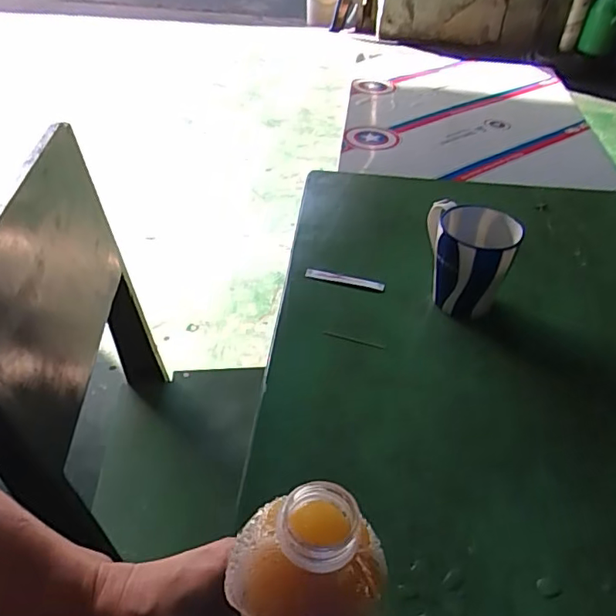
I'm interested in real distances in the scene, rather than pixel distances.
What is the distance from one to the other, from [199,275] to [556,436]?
1.52 metres

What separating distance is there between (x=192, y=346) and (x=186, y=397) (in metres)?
0.67

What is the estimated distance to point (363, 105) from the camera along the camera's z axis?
1230 millimetres

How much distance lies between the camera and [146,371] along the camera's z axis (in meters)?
0.85

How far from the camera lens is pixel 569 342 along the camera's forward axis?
58.6cm

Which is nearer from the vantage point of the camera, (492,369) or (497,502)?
(497,502)

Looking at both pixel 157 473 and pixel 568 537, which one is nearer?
pixel 568 537

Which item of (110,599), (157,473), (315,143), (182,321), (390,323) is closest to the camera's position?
(110,599)

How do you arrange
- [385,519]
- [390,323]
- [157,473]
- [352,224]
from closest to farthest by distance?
[385,519], [390,323], [157,473], [352,224]

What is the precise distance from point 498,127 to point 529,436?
856mm

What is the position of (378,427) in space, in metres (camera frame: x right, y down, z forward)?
(0.063, 0.107, 0.497)

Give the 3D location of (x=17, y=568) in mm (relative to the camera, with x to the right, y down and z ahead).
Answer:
(-137, 123, 261)

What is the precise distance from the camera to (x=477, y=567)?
40.4cm

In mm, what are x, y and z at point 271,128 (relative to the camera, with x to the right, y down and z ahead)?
(-180, -881, 2714)

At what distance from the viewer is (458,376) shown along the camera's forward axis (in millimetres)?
550

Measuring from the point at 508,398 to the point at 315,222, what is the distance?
0.42 metres

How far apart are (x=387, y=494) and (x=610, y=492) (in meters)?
0.18

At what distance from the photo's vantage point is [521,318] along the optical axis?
1.993 feet

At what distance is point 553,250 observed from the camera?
699mm

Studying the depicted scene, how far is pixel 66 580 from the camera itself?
0.26 m

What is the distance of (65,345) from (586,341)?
78.9cm

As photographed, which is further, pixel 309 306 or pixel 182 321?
pixel 182 321

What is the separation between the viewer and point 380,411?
51.1 cm
